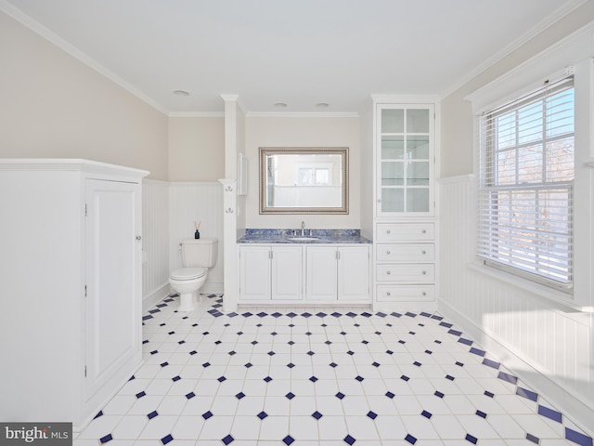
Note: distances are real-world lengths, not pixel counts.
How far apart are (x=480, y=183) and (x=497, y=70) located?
957 millimetres

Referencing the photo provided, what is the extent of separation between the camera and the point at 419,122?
11.1ft

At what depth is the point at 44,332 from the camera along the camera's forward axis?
1.59 metres

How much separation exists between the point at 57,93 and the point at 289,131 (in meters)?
2.49

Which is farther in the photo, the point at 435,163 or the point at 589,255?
the point at 435,163

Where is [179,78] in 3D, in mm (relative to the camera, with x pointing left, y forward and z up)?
(1179, 2875, 1449)

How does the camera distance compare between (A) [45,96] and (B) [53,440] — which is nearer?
(B) [53,440]

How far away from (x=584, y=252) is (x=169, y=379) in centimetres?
283

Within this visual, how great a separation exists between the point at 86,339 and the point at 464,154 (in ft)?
11.3

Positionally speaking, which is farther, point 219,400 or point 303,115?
point 303,115

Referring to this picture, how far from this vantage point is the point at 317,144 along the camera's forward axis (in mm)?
3982

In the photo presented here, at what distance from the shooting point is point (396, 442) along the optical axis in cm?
155

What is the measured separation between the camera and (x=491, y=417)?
1.73 m

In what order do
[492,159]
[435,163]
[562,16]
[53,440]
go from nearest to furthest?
[53,440]
[562,16]
[492,159]
[435,163]

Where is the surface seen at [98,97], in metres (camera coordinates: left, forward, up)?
(1.82, 2.63, 1.16)

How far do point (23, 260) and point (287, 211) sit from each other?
2817 mm

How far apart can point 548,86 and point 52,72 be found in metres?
3.54

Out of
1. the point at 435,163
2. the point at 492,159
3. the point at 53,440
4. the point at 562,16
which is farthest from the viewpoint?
the point at 435,163

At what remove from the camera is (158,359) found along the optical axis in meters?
2.38

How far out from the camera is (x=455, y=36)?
217cm

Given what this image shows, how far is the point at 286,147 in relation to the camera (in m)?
3.96

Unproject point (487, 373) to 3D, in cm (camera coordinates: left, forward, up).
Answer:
(-145, 218, -114)

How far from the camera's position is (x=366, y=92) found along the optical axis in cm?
323
